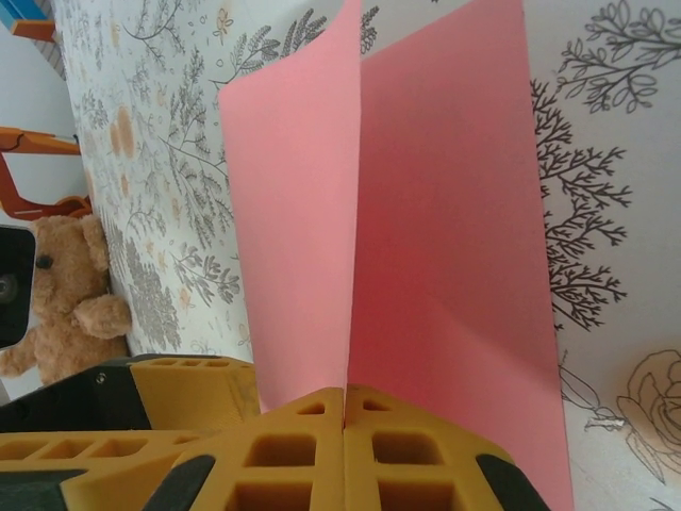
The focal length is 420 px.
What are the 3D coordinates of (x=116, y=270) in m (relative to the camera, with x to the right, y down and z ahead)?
(-0.257, 0.018, 0.476)

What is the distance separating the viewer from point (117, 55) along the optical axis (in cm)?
30.3

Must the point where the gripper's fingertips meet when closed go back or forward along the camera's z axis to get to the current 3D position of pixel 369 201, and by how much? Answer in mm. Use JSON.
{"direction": "forward", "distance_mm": 34}

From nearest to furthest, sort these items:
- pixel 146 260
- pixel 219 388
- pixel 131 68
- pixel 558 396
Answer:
1. pixel 558 396
2. pixel 219 388
3. pixel 131 68
4. pixel 146 260

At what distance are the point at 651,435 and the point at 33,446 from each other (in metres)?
0.135

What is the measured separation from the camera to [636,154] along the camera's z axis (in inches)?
2.85

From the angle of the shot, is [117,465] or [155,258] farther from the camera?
[155,258]

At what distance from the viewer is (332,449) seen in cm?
6.5

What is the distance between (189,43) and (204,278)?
0.129 meters

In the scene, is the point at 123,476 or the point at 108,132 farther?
the point at 108,132

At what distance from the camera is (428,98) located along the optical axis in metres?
0.104

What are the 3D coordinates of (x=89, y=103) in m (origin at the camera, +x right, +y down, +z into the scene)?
(-0.248, -0.149, 0.410)

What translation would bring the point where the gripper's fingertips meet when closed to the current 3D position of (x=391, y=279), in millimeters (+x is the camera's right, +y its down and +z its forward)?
(14, -27, 34)

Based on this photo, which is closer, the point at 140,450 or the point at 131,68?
the point at 140,450

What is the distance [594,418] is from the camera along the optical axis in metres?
0.088

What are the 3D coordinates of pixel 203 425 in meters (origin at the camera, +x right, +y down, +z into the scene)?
(-0.058, 0.071, 0.174)

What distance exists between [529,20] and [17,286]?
0.180 meters

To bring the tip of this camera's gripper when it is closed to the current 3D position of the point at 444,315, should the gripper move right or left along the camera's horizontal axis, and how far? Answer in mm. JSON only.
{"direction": "right", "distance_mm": 27}

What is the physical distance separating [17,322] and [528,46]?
0.183m

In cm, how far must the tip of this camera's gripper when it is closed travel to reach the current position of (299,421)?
2.1

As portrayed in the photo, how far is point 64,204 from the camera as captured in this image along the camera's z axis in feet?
1.853

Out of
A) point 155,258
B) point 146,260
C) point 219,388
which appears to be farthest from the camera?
point 146,260

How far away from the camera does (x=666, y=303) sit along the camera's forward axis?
74 mm

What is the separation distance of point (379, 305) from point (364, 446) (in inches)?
2.73

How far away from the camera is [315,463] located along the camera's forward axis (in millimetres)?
62

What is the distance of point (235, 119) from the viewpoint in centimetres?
16.8

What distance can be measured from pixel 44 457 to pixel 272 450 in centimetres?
6.0
